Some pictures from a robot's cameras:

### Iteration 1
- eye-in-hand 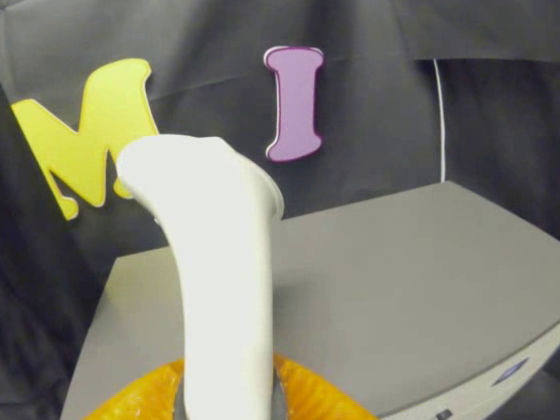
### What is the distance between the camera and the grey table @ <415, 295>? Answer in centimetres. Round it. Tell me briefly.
27 cm or so.

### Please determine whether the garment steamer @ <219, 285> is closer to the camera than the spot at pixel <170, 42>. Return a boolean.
true


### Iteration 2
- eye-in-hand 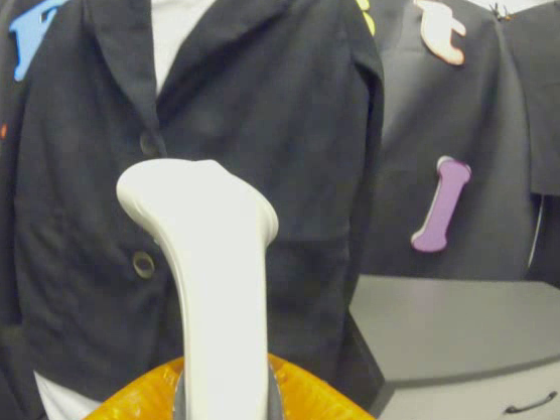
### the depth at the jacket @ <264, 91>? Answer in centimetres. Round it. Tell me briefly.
Depth: 30 cm.

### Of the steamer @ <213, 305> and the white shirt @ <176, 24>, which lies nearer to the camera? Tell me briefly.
The steamer is in front.


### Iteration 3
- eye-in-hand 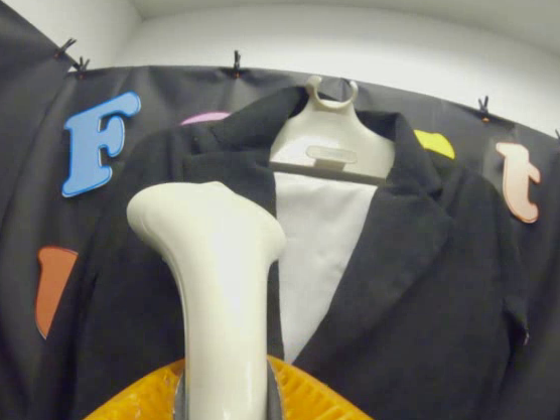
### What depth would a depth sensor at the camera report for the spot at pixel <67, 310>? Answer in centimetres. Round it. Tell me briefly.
Around 20 cm.

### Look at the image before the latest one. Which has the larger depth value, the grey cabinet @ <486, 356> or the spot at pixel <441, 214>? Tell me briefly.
The more distant is the spot at pixel <441, 214>.

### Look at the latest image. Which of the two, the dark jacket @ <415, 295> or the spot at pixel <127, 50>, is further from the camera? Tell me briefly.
The farther one is the spot at pixel <127, 50>.


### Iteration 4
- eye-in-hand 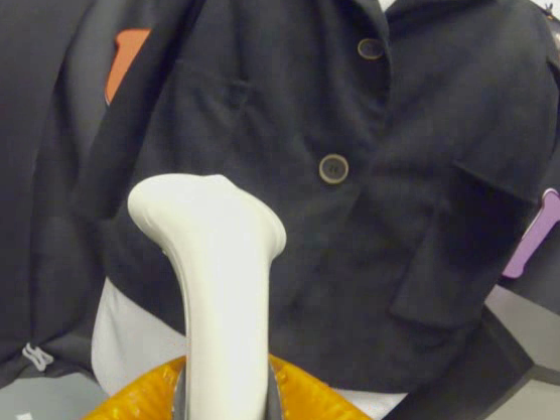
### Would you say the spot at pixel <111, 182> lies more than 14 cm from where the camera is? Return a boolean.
true

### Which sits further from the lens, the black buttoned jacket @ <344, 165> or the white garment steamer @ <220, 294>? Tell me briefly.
The black buttoned jacket.


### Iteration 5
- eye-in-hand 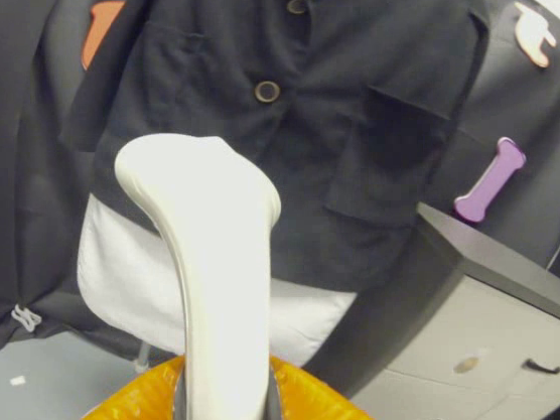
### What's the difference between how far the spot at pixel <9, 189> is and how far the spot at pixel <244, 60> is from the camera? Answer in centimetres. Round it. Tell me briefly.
My estimate is 47 cm.

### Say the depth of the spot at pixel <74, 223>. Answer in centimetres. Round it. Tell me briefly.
Roughly 96 cm from the viewpoint.

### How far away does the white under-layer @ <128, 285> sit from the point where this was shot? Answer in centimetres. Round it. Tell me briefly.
It's 33 cm away.

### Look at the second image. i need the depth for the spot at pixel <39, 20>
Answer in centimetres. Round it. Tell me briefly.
62 cm or so.

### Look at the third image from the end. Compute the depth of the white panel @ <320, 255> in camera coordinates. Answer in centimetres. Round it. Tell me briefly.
I'd estimate 24 cm.

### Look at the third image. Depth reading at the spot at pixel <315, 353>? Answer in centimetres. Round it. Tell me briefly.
It's about 19 cm away.

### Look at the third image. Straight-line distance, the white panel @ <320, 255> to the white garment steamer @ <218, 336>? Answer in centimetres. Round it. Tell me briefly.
The distance is about 14 cm.

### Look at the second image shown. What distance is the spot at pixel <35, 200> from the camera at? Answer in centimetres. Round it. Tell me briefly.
The depth is 26 cm.

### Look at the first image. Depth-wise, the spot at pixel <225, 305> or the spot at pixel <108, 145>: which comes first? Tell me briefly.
The closer one is the spot at pixel <225, 305>.

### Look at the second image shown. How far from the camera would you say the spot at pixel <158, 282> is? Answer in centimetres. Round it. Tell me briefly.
About 27 cm.

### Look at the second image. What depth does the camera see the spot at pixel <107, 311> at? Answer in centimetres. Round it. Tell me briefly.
About 26 cm.

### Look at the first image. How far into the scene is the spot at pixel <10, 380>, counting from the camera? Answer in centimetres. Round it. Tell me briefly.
The camera is 16 cm from the spot at pixel <10, 380>.

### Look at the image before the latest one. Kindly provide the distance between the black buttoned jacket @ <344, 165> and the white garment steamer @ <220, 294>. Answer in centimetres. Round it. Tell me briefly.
About 16 cm, straight-line.

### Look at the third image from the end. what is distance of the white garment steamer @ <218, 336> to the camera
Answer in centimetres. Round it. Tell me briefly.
11 cm, roughly.

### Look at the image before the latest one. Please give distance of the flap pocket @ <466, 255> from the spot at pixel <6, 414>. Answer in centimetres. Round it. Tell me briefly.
Around 135 cm, point to point.

